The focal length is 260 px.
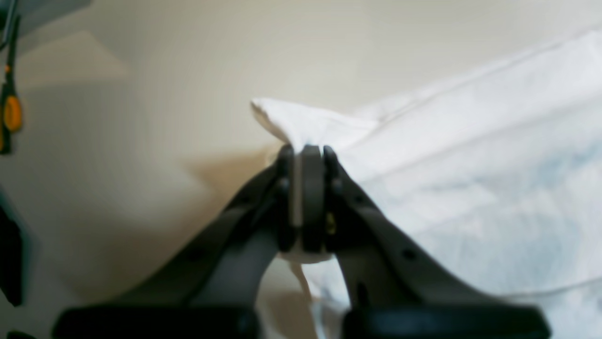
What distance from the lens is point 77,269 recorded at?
304mm

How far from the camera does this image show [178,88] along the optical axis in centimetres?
24.4

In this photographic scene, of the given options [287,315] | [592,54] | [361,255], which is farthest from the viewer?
[287,315]

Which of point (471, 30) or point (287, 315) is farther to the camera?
point (287, 315)

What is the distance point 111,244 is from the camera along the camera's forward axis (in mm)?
285

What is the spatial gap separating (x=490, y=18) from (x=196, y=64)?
22.7cm

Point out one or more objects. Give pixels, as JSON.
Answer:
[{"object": "T-shirt", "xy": [306, 125]}]

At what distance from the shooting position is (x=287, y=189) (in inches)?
3.80

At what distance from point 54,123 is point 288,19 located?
0.322m

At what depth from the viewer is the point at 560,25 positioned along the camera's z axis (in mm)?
136

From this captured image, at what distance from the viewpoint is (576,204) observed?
0.136 m

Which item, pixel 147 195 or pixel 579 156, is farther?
pixel 147 195

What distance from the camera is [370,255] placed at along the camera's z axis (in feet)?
0.233

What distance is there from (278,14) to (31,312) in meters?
0.488

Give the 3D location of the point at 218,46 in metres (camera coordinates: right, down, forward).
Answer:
(-0.078, -0.112, 0.226)

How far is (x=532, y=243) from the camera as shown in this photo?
5.69 inches

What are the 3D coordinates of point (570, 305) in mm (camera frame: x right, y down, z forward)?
(148, 75, 140)

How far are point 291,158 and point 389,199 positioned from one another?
78mm
